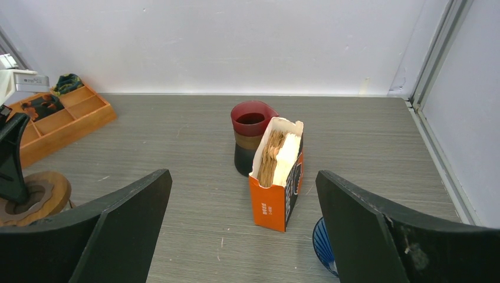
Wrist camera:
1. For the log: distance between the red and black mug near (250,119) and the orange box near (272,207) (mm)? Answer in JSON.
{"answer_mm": 184}
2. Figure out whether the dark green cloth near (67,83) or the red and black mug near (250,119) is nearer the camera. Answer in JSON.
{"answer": "red and black mug"}
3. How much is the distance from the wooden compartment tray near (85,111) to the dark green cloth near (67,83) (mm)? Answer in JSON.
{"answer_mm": 136}
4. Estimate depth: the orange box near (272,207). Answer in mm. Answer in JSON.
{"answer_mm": 371}
